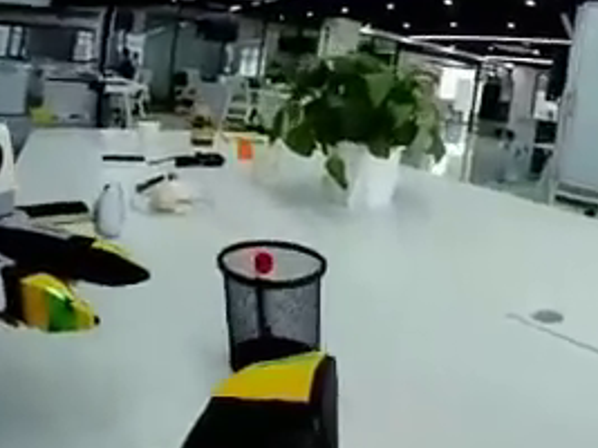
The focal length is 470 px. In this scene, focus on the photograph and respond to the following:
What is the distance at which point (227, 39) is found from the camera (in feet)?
17.25

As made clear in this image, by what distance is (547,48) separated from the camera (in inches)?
152.51

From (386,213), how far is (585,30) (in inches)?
36.17

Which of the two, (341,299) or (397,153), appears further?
(397,153)

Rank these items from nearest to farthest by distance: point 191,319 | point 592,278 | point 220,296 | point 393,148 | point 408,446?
point 408,446, point 191,319, point 220,296, point 592,278, point 393,148

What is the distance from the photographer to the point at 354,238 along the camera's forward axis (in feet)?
2.53

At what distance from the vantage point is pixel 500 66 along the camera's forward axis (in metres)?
4.31

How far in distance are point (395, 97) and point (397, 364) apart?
557 millimetres

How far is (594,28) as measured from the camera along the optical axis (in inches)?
44.84

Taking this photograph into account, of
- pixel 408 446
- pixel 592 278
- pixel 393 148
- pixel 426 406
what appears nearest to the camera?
pixel 408 446

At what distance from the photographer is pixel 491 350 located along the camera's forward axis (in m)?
0.44

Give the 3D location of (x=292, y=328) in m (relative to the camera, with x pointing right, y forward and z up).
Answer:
(-0.009, 0.365, -0.080)

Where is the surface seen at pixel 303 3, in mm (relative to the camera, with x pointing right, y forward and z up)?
(-89, 5072, 2473)

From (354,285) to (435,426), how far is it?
0.903 ft

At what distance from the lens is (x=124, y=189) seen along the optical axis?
93.3cm

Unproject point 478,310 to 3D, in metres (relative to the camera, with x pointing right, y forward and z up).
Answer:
(0.206, 0.527, -0.106)

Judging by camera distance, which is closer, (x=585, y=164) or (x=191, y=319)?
(x=191, y=319)

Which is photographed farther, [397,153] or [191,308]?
[397,153]

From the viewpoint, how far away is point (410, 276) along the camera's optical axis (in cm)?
62.5

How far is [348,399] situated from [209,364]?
0.13 metres

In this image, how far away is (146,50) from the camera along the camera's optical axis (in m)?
5.18

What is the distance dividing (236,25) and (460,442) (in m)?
5.55

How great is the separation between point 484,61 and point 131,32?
13.514 feet
